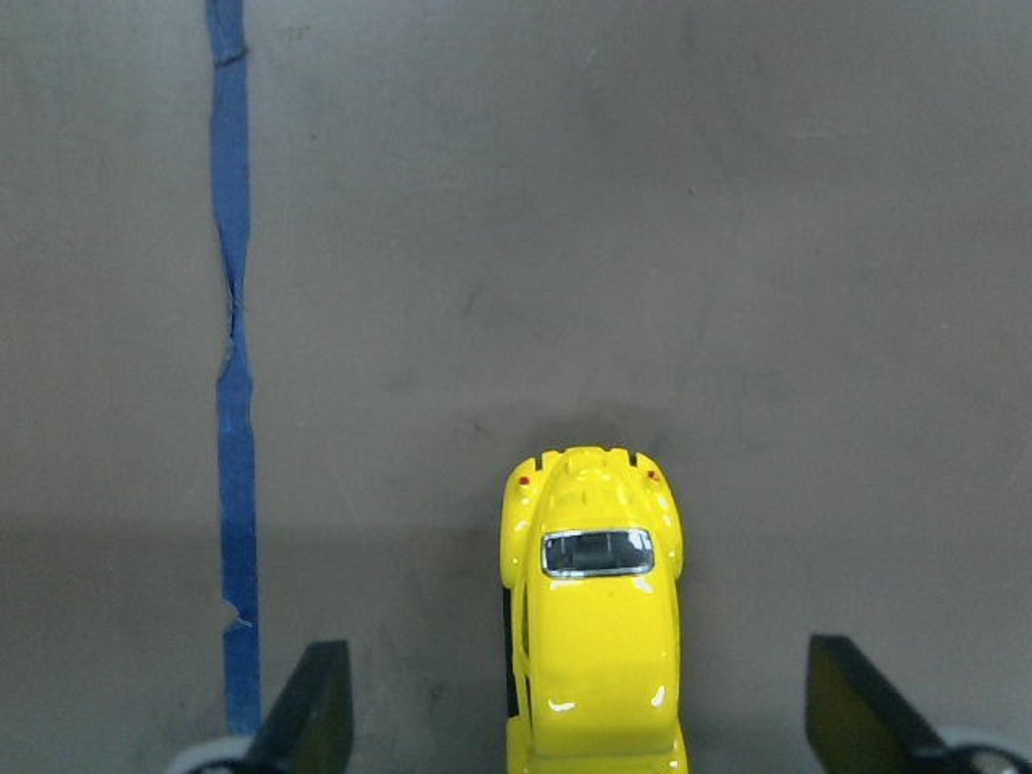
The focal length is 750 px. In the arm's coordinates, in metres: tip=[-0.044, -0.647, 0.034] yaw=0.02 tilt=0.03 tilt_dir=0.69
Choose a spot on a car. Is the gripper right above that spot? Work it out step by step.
Car: pixel (594, 645)
Where the gripper would land: (576, 662)
Offset right in the image ≈ 0.003 m
Offset up in the image ≈ 0.007 m
Image right, in the arm's axes = (cos(yaw), sin(yaw)) = (cos(0.02), sin(0.02)) = (1.000, 0.020)
Image up, in the arm's axes = (-sin(yaw), cos(yaw)) = (-0.020, 1.000)
Move = offset right · image right + offset up · image up = 0.003 · (1.000, 0.020) + 0.007 · (-0.020, 1.000) = (0.003, 0.007) m
New position = tip + move = (-0.044, -0.647) + (0.003, 0.007) = (-0.041, -0.640) m
Length of the move = √(0.003² + 0.007²) = 0.008 m
Lined up (within 0.02 m)? 0.008 < 0.02, so yes
